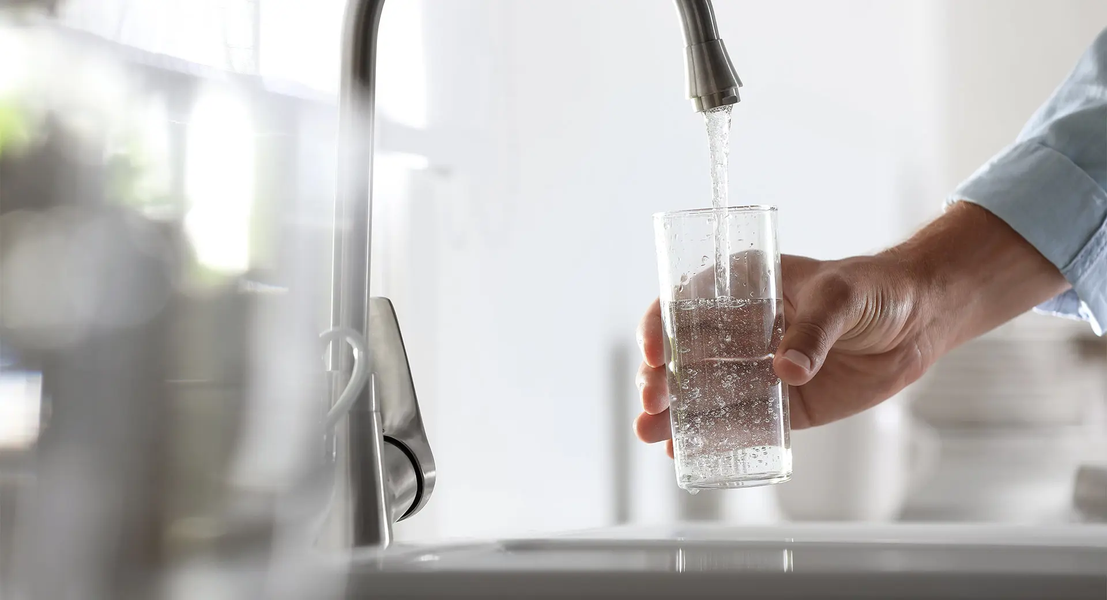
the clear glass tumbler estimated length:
14.9 cm.
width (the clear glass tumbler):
6.1 cm.
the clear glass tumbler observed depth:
78.4 cm.
